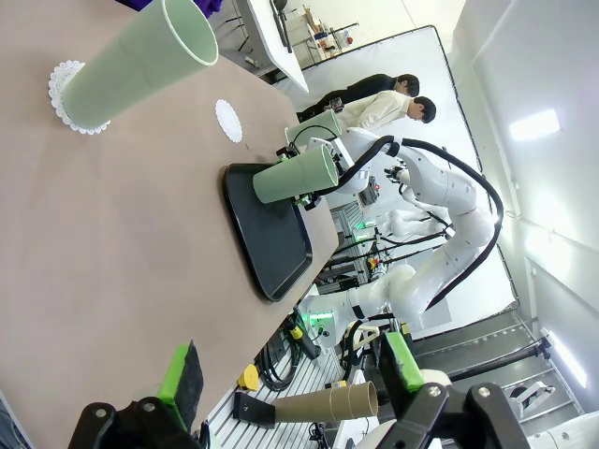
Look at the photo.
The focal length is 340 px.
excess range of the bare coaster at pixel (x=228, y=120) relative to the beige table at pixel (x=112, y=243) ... 39.4 centimeters
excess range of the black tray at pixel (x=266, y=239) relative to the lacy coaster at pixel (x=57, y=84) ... 42.9 centimeters
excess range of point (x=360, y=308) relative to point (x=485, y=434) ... 93.1 centimeters
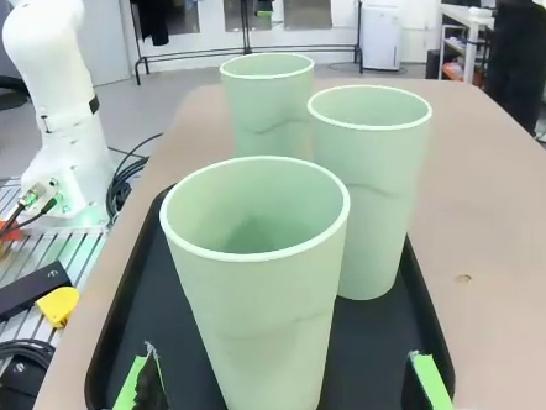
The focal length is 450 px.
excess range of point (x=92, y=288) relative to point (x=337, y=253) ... 19.8 centimeters
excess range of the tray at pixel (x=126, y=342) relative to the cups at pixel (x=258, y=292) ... 15.0 centimeters
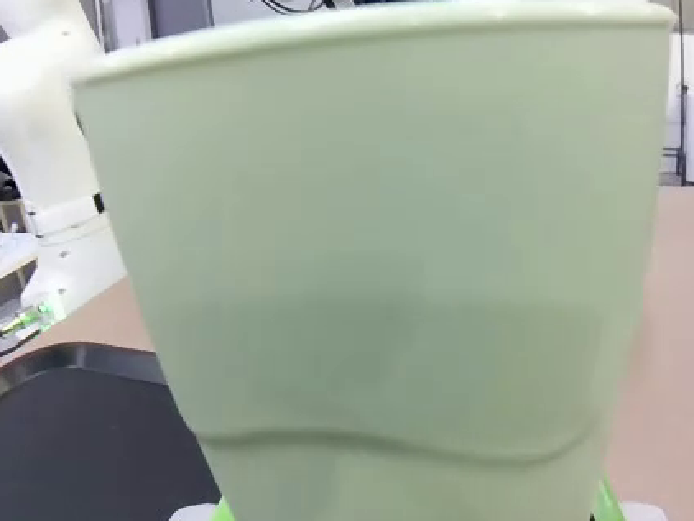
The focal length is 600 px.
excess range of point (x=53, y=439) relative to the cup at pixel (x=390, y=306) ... 23.6 centimeters
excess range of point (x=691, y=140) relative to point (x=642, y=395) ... 281.4 centimeters
